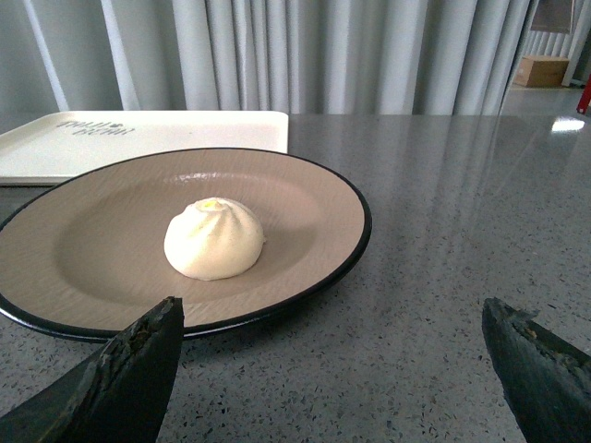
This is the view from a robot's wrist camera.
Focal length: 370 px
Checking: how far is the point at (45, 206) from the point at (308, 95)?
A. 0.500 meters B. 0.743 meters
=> A
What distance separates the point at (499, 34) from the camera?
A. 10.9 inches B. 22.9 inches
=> B
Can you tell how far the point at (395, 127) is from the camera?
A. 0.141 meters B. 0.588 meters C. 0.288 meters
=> B
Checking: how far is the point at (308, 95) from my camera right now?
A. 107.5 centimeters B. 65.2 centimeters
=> B
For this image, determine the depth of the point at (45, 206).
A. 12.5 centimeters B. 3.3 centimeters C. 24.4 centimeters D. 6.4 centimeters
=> C
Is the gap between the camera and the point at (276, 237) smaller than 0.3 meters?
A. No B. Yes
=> B
